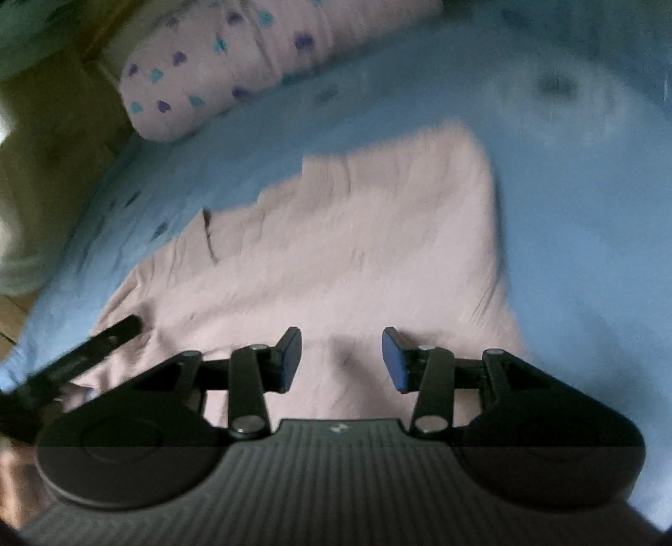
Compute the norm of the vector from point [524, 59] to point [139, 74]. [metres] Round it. 0.85 m
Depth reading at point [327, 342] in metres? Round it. 0.19 m
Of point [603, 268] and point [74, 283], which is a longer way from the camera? point [74, 283]
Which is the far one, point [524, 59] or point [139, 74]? point [139, 74]
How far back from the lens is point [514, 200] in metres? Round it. 0.19 m
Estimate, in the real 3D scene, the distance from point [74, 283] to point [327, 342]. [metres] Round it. 0.81 m
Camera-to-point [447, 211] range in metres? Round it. 0.21 m
